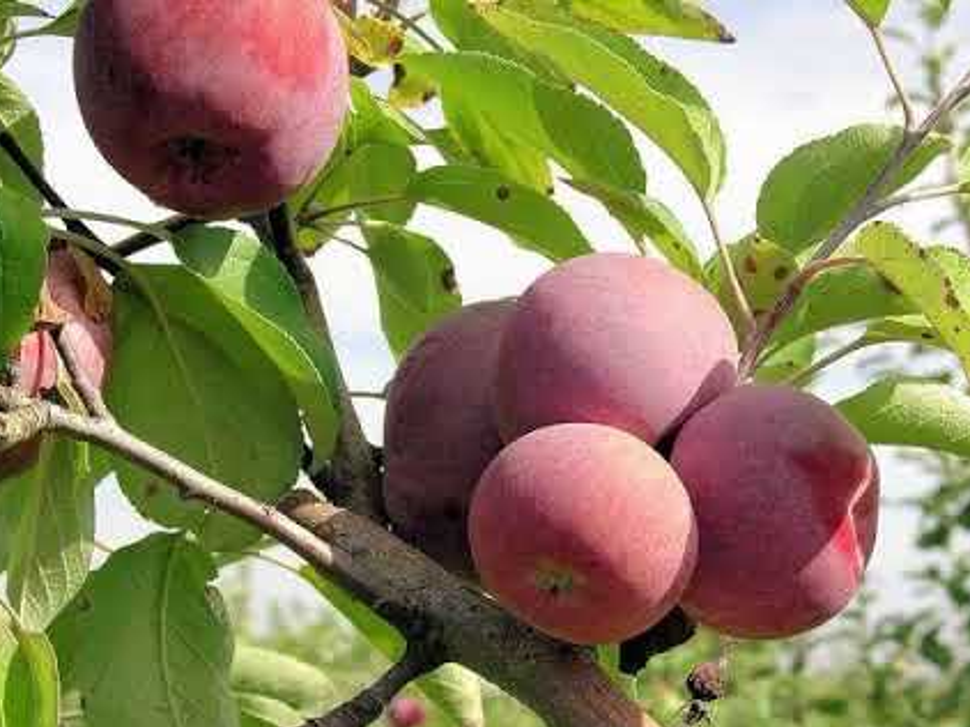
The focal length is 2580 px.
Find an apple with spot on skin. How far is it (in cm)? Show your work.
Location: (442, 431)
Edge pixels: (424, 551), (467, 307)
Apparent span = sqrt((467 - 424)^2 + (551 - 307)^2) = 248 px
Physical span ≈ 7.1 cm
Distance = focal length * physical span / apparent span = 2580 * 7.1 / 248 = 73.9 cm
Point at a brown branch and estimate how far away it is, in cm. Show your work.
Location: (352, 438)
Edge pixels: (276, 208), (373, 518)
Apparent span = sqrt((373 - 276)^2 + (518 - 208)^2) = 325 px
Physical span ≈ 9.7 cm
Distance = focal length * physical span / apparent span = 2580 * 9.7 / 325 = 77.0 cm
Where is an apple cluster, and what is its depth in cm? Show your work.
Location: (624, 461)
Edge pixels: (394, 383), (872, 548)
Apparent span = sqrt((872 - 394)^2 + (548 - 383)^2) = 506 px
Physical span ≈ 13.6 cm
Distance = focal length * physical span / apparent span = 2580 * 13.6 / 506 = 69.3 cm
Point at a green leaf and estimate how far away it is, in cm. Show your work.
Location: (201, 403)
Edge pixels: (145, 268), (249, 544)
Apparent span = sqrt((249 - 145)^2 + (544 - 268)^2) = 295 px
Physical span ≈ 8.8 cm
Distance = focal length * physical span / apparent span = 2580 * 8.8 / 295 = 77.0 cm
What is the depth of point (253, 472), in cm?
76.0
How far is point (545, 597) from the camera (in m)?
0.667
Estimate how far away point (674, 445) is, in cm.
70.4
